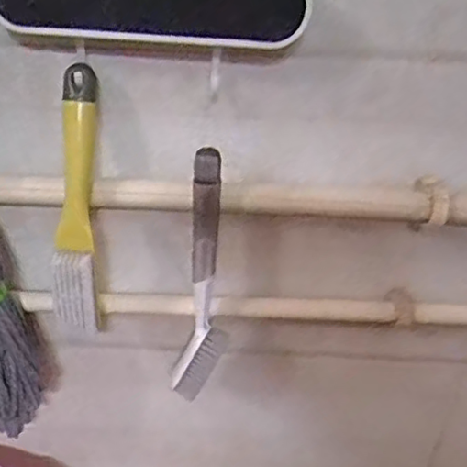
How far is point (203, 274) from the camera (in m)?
0.54
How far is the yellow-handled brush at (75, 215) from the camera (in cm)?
51.8
